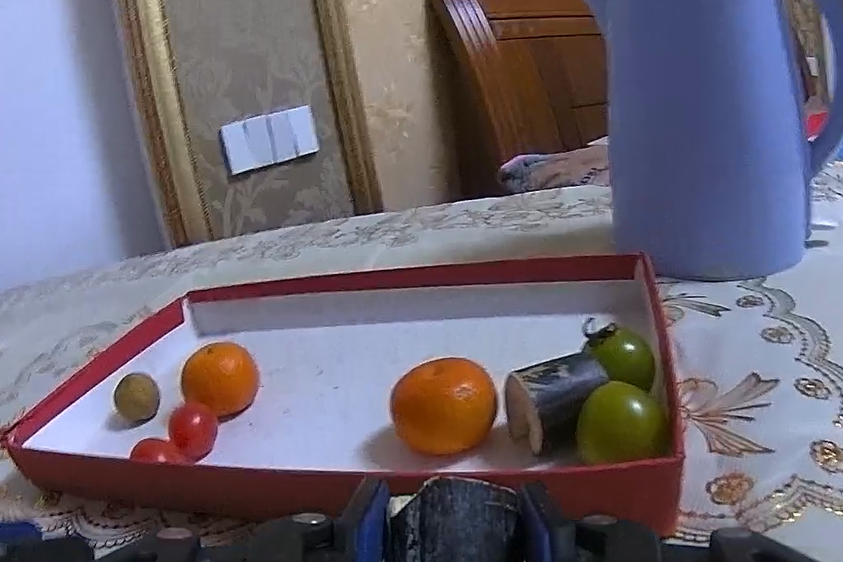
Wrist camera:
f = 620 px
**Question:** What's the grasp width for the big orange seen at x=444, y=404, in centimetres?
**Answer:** I'd estimate 4 cm.

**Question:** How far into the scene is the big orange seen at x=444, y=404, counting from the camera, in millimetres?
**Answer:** Depth: 238 mm.

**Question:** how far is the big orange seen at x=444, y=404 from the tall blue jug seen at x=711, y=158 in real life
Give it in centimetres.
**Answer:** Around 25 cm.

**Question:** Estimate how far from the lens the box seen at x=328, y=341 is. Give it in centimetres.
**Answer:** It's roughly 37 cm from the lens.

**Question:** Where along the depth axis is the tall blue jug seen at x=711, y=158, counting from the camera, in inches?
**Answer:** That's 14 in.

